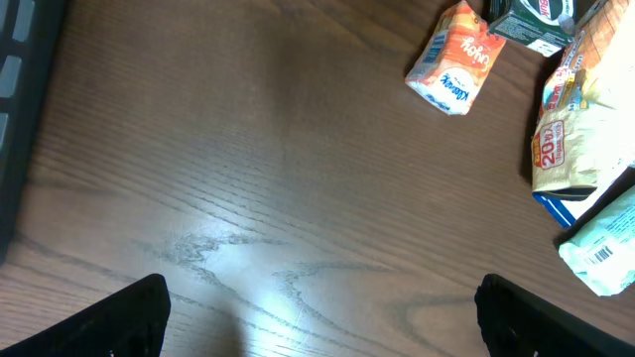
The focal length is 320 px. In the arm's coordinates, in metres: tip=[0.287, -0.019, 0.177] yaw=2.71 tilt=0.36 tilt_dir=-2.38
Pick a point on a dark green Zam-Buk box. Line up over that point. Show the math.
Dark green Zam-Buk box: at (530, 21)
Where the gripper would land: (288, 192)
Gap right in the picture ≈ 0.176 m
Gap up in the picture ≈ 0.135 m
Picture right, in the arm's axes = (cos(yaw), sin(yaw)) = (cos(2.71), sin(2.71)) = (-0.908, 0.418)
Picture up, in the arm's axes = (-sin(yaw), cos(yaw)) = (-0.418, -0.908)
Move = gap right × picture right + gap up × picture up = 0.176 × (-0.908, 0.418) + 0.135 × (-0.418, -0.908) = (-0.216, -0.049) m
Goal = tip + move = (0.287, -0.019) + (-0.216, -0.049) = (0.071, -0.068) m
Length of the move = √((-0.216)² + (-0.049)²) = 0.221 m
Lined up to begin with (within 0.02 m)? 0.221 ≥ 0.02, so no
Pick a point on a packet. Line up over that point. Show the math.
Packet: at (446, 77)
Where the gripper would land: (288, 192)
Gap right in the picture ≈ 0.119 m
Gap up in the picture ≈ 0.093 m
Picture right, in the arm's axes = (cos(yaw), sin(yaw)) = (cos(2.71), sin(2.71)) = (-0.908, 0.418)
Picture up, in the arm's axes = (-sin(yaw), cos(yaw)) = (-0.418, -0.908)
Move = gap right × picture right + gap up × picture up = 0.119 × (-0.908, 0.418) + 0.093 × (-0.418, -0.908) = (-0.147, -0.035) m
Goal = tip + move = (0.287, -0.019) + (-0.147, -0.035) = (0.140, -0.054) m
Length of the move = √((-0.147)² + (-0.035)²) = 0.151 m
Lined up to begin with (within 0.02 m)? 0.151 ≥ 0.02, so no
